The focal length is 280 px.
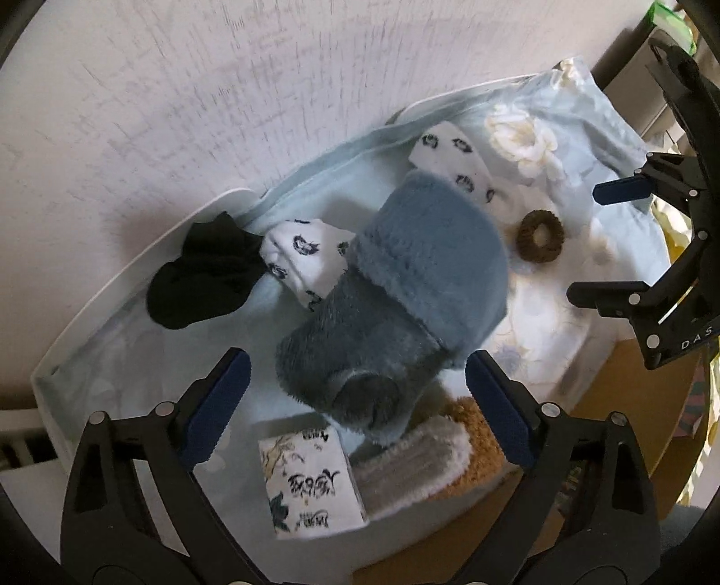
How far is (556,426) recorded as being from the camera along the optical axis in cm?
6.0

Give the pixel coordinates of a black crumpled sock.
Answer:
(204, 274)

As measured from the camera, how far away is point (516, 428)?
0.226ft

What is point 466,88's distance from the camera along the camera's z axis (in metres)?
0.169

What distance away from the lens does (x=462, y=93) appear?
17.3cm

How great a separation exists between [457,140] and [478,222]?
0.305 ft

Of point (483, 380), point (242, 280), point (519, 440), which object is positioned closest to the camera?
point (519, 440)

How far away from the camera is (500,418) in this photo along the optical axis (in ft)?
0.259

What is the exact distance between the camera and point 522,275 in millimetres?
172

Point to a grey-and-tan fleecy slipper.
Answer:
(420, 463)

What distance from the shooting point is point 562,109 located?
0.671 ft

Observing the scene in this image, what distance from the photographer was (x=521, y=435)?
65 millimetres

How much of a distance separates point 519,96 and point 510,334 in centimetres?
24.2

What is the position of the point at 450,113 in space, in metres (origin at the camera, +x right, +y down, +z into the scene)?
(0.075, -0.149, 0.190)

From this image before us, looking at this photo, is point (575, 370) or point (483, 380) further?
point (575, 370)

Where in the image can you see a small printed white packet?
(312, 484)

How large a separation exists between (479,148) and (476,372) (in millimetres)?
179

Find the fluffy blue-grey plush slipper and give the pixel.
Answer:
[395, 311]

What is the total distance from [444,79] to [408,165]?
7.6 cm

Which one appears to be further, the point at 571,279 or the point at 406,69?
the point at 571,279

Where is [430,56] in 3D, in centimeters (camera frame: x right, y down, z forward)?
(4.4, -14.4, 12.1)
